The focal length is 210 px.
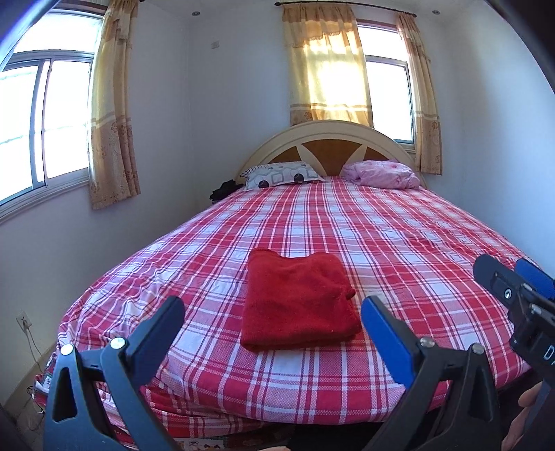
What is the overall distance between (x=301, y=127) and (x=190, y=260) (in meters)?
1.689

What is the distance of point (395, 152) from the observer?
162.4 centimetres

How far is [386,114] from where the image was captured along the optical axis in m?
1.602

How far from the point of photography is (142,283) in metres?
0.456

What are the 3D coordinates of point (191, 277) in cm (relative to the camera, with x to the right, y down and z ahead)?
(-19.7, 10.2, 49.4)

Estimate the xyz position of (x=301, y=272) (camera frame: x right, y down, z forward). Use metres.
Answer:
(0.060, 0.071, 0.409)

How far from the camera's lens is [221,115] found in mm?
1918

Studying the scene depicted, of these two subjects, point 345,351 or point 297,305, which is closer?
point 345,351

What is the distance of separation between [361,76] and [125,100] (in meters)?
2.002

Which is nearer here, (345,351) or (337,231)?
(345,351)

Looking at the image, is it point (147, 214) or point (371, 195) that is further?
point (147, 214)

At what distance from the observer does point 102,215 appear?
1066 mm

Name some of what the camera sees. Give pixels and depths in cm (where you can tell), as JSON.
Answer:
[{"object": "red garment", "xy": [298, 298], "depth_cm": 34.1}, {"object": "patterned pillow", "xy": [281, 173], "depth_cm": 154.4}, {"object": "curved headboard", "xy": [329, 139], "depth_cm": 175.1}, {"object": "wall socket", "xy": [24, 317]}, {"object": "bed", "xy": [399, 243], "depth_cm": 58.7}]

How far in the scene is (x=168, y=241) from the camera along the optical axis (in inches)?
28.18

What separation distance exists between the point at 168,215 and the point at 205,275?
4.910ft

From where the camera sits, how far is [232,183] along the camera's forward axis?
6.749 ft

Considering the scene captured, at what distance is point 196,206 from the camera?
2.212 m

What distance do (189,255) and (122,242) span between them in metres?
1.043
